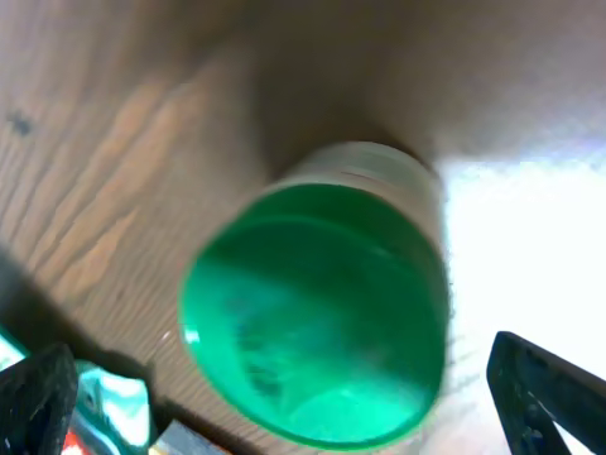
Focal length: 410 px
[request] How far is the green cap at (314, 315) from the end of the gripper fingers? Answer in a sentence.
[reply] The green cap at (314, 315) sits 21 millimetres from the gripper's fingertips.
